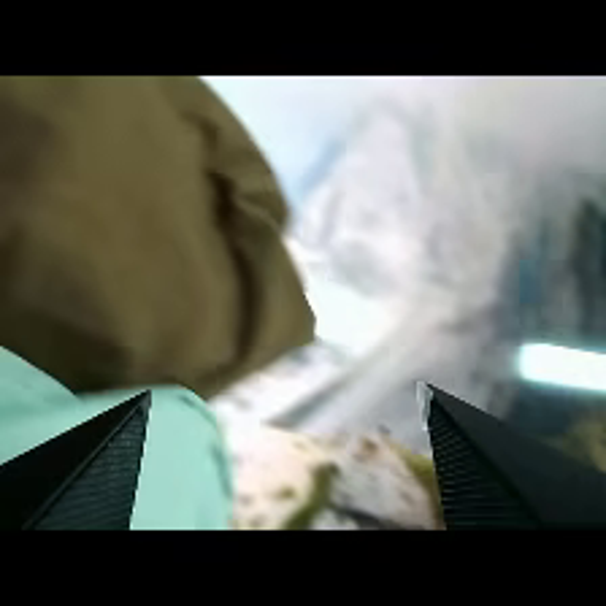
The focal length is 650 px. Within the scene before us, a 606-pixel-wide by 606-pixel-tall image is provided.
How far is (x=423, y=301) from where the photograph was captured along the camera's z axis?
0.518 metres

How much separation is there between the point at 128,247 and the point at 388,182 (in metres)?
0.243

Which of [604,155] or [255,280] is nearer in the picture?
[255,280]

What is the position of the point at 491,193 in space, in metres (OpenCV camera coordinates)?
(0.182, -0.105, 0.567)

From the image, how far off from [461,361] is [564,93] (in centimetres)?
29.1

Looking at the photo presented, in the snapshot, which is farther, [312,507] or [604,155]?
[604,155]

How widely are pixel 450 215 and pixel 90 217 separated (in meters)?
0.314

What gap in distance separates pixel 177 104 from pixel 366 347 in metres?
0.219

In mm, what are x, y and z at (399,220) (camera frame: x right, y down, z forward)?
(93, -74, 518)

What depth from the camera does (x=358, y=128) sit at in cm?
50.9

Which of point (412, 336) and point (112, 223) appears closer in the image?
point (112, 223)

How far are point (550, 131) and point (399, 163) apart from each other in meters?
0.185

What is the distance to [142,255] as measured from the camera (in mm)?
360

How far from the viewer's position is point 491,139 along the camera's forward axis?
57.4 centimetres

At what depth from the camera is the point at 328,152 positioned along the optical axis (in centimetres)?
49.3

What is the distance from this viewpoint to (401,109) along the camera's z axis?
53.1 centimetres

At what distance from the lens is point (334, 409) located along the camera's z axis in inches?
18.51

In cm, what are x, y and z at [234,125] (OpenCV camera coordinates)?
(-3.1, -12.2, 42.1)

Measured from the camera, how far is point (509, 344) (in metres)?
0.553

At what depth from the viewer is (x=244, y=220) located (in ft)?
1.358

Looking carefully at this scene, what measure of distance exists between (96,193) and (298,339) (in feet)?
0.590
